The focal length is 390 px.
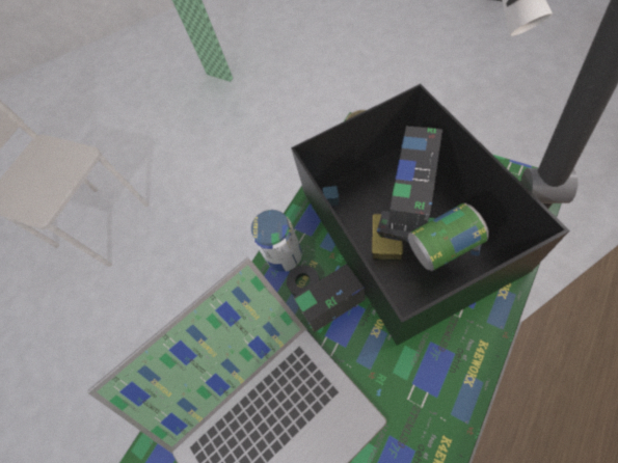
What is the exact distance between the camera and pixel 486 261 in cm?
77.6

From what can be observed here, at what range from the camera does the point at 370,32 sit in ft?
8.301

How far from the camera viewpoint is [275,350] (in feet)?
2.415

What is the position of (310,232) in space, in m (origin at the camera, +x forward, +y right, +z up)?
(0.871, 0.002, -0.001)

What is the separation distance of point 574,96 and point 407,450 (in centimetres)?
60.0

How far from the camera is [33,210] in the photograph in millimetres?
1639

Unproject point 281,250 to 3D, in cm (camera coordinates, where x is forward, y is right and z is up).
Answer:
(74.6, -5.2, -3.7)

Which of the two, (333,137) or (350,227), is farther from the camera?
(350,227)

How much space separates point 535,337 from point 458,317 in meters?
0.738

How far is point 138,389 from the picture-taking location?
633 millimetres

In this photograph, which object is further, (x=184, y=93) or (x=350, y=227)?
(x=184, y=93)

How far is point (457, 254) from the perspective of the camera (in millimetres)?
646

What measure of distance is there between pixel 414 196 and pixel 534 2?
48.4 centimetres

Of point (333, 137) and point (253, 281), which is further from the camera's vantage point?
point (333, 137)

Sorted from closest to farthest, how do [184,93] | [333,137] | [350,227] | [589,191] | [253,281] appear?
1. [253,281]
2. [333,137]
3. [350,227]
4. [589,191]
5. [184,93]

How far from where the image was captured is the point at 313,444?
663mm

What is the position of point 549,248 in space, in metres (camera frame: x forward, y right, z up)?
(0.648, 0.398, -0.028)

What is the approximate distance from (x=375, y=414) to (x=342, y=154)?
1.720 ft

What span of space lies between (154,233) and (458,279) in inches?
67.20

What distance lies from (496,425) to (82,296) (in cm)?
190.4

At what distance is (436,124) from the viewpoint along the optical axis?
80.7 centimetres

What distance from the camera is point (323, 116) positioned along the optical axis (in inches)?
88.61

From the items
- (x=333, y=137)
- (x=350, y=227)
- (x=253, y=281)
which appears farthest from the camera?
(x=350, y=227)
